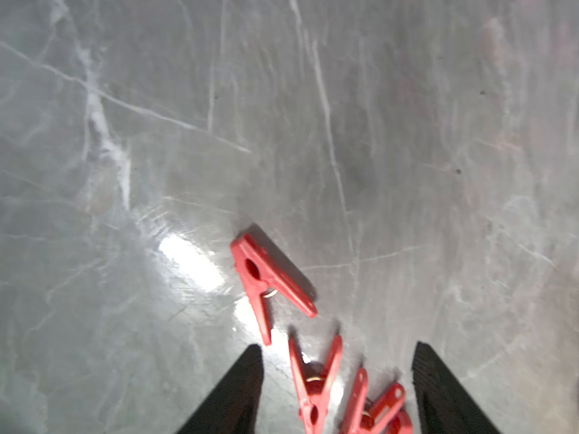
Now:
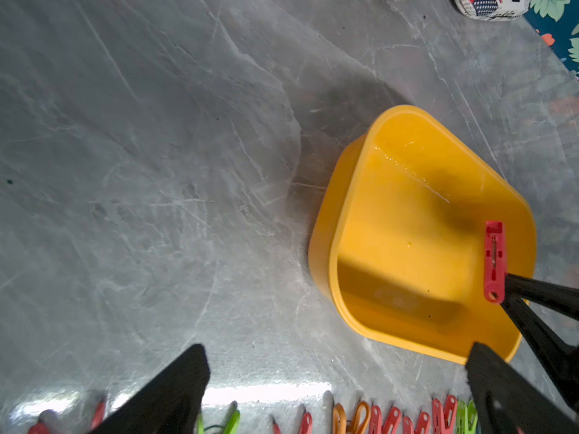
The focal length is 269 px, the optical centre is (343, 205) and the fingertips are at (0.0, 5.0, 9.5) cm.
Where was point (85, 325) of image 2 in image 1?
[425, 314]
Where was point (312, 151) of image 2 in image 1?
out of view
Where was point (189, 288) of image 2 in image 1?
[495, 334]
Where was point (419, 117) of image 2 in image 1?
out of view
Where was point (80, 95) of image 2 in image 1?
[537, 124]
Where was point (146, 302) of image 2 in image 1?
[465, 324]
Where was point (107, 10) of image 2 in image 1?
out of view
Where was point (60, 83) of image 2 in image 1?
[532, 107]
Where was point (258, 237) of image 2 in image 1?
[567, 325]
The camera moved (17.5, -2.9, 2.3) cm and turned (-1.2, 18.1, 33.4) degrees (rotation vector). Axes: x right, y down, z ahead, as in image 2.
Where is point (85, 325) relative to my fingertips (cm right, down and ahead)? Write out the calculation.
In image 1: (425, 314)
Lens distortion: small
Without the rotation = (425, 314) rotated by (1.2, -18.1, -33.4) degrees = (383, 265)
Parallax in x = 383 - 85 = 298 px
Pixels from centre = 383 - 343 = 40 px
Depth = (focal length × move right - pixels from centre × move ahead) / parallax = (269 × 17.5 - 40 × 2.3) / 298 = (4707.5 - 92) / 298 = 4615.5 / 298 = 15.5 cm
Right of the camera ≈ -14.9 cm
Down from the camera ≈ 6.5 cm
From the fingertips = (right, down, depth) - fingertips = (-14.9, 6.5, 15.5) - (0.0, 5.0, 9.5) = (-14.9, 1.5, 6.0) cm
Would the fingertips close on that exact spot? no
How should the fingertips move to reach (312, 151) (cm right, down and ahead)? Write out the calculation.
In image 1: out of view, so can't triangulate
Estimated depth ≈ 23.4 cm
Right of the camera ≈ -2.7 cm
Down from the camera ≈ -4.4 cm
From the fingertips = (right, down, depth) - fingertips = (-2.7, -4.4, 23.4) - (0.0, 5.0, 9.5) = (-2.7, -9.4, 13.9) cm
Would the fingertips close on that exact spot? no
